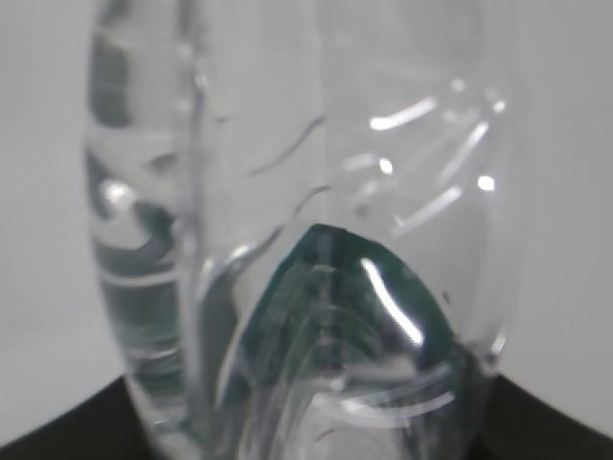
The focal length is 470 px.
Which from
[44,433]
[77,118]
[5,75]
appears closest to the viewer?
[44,433]

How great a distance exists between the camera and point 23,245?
274 mm

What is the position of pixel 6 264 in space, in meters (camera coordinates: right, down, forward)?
(-0.168, 0.028, 0.263)

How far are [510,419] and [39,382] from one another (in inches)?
12.19

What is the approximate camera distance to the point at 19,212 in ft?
0.886

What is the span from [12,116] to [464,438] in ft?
0.921

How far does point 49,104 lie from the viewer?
0.942 feet

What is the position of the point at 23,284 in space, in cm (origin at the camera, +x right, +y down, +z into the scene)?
(-16.6, 4.2, 27.6)

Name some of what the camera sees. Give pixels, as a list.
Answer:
- bottle (306, 241)

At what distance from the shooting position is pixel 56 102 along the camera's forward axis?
0.292m

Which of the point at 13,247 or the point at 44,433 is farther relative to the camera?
the point at 13,247

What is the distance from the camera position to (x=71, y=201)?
31.2 cm

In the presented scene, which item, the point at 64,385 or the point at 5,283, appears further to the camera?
the point at 64,385

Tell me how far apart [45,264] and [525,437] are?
0.299m

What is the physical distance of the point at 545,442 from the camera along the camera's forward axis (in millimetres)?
61

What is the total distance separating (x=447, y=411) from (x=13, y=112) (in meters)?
0.275

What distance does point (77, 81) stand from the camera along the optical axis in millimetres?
307

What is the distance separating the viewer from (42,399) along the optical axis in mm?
298
